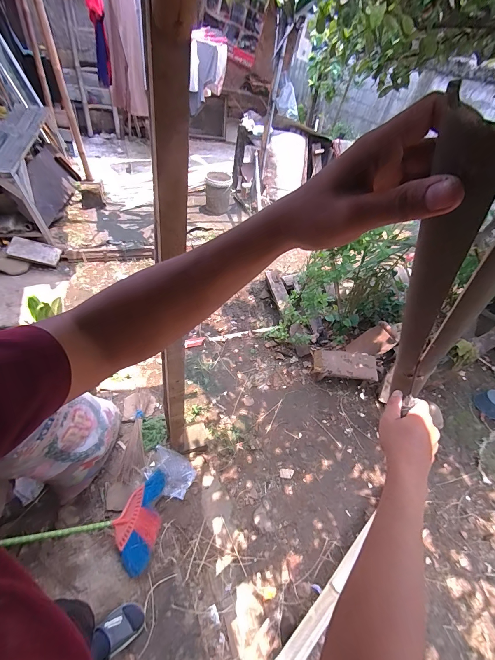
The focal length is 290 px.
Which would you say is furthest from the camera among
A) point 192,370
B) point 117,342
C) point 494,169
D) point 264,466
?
point 192,370

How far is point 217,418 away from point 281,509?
0.593m

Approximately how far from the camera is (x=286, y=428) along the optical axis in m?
1.807

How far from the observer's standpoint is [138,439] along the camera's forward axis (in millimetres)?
1518

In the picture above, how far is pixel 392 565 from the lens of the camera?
308mm

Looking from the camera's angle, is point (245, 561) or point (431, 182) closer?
point (431, 182)

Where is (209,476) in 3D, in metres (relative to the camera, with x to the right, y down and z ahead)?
(-0.196, 0.754, 1.492)

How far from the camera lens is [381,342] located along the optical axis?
2149mm

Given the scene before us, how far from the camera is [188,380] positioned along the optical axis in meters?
1.927

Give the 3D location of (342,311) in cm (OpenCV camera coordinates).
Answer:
(85.3, -16.8, 260.3)

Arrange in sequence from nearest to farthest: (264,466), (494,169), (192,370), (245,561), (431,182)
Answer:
(494,169) → (431,182) → (245,561) → (264,466) → (192,370)

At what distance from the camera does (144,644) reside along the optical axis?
3.423ft

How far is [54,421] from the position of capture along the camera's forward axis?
3.360 feet

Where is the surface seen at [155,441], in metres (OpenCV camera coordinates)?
(-0.486, 0.585, 1.522)

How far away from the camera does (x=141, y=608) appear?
1107 mm

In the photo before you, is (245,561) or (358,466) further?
(358,466)

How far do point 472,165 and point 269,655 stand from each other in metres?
1.623

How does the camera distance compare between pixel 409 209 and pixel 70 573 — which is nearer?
pixel 409 209

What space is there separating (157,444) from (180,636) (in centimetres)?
73.0

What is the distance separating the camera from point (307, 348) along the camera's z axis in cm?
221.6

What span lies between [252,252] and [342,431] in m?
1.824

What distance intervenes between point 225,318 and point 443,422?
5.741 feet

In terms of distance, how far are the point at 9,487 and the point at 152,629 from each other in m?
0.837
